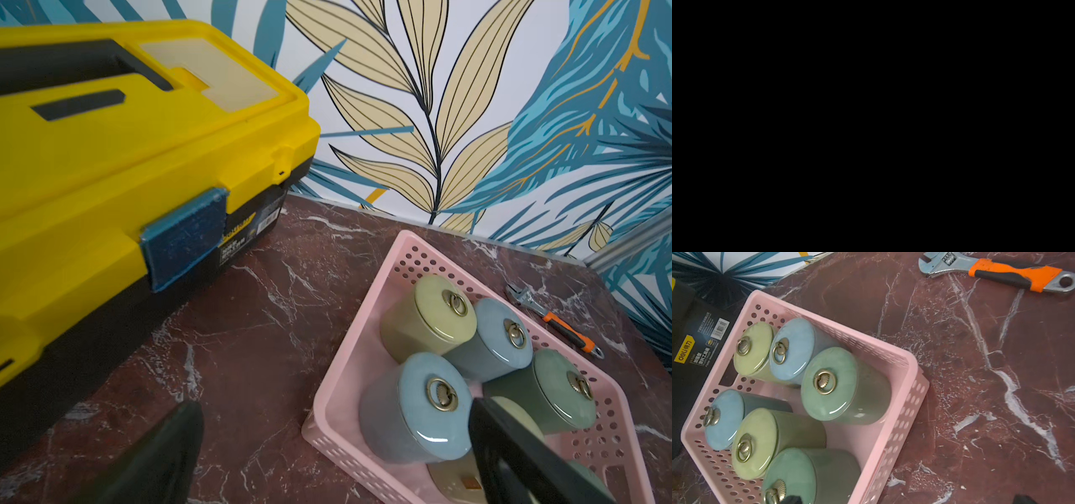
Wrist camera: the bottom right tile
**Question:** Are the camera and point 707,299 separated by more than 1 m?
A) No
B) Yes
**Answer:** A) No

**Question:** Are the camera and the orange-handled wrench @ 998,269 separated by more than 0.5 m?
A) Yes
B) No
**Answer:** B) No

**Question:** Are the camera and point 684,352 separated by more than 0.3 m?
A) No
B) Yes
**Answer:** B) Yes

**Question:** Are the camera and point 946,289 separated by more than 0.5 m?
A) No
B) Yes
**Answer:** A) No

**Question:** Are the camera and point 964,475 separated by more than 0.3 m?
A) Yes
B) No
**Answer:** B) No

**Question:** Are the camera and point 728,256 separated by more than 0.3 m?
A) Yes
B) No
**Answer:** A) Yes

